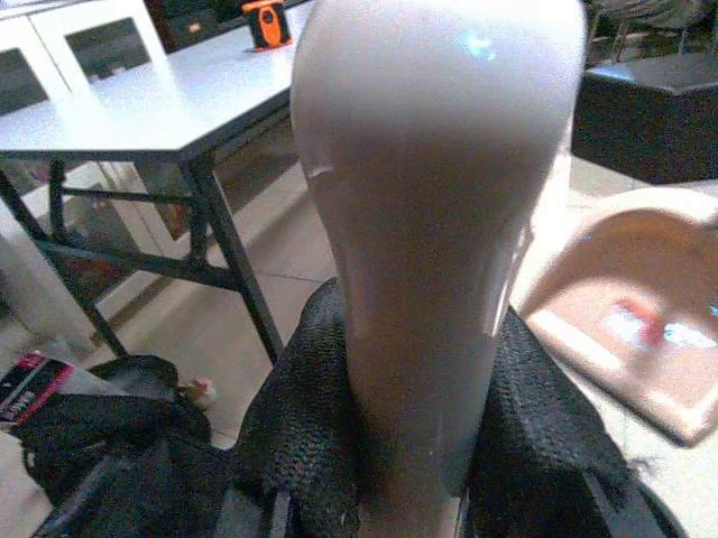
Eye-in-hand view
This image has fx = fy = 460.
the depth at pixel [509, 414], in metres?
It's roughly 0.06 m from the lens.

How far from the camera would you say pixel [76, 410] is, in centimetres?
Estimated at 82 cm.

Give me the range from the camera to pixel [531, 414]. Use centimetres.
Its depth is about 6 cm.

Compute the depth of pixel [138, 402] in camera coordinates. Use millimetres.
Maybe 850 mm.

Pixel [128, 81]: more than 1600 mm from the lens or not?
no

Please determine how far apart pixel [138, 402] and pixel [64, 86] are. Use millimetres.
It's about 947 mm.

